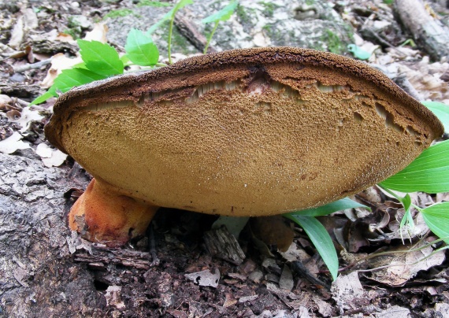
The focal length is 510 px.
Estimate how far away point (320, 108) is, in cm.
18.5
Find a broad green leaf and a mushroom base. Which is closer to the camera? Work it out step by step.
Broad green leaf: pixel (329, 208), depth ≈ 26.6 cm
Mushroom base: pixel (109, 215), depth ≈ 24.1 cm
Compare the depths: 24.1 < 26.6
Closer to the camera: mushroom base
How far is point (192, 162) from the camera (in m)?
0.196
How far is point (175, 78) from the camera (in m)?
0.184
